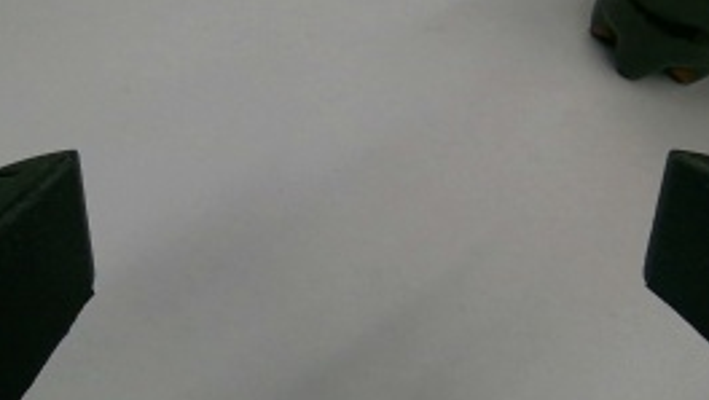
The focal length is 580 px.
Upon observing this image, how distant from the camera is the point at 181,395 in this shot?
177 mm

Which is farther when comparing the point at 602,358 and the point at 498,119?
the point at 498,119

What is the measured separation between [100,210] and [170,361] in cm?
6.1

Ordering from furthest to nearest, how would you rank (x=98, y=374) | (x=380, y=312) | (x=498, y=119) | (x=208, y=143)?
(x=498, y=119) → (x=208, y=143) → (x=380, y=312) → (x=98, y=374)

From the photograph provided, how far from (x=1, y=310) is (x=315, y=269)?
13.6 cm

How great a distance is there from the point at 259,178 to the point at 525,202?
10.2 cm

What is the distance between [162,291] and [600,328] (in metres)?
0.149

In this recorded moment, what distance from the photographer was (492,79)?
25.6cm

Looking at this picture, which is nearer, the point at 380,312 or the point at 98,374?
the point at 98,374

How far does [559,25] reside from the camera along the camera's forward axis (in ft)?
0.909

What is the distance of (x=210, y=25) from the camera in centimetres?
25.3

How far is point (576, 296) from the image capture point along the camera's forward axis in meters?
0.210

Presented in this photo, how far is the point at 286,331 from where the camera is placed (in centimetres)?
19.1

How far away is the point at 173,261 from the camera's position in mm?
197

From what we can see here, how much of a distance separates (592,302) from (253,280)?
0.118m

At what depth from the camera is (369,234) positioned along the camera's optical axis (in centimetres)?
21.2

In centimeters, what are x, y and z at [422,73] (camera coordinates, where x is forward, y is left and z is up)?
(25.2, -3.0, 5.5)

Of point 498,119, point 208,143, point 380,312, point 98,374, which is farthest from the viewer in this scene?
point 498,119

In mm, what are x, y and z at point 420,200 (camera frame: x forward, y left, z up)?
(222, -25, 0)

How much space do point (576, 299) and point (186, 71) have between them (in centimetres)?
17.5

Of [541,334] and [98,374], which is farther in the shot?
[541,334]

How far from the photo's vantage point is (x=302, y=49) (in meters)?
0.252

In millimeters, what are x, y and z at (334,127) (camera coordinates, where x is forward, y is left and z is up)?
(233, 8, 29)
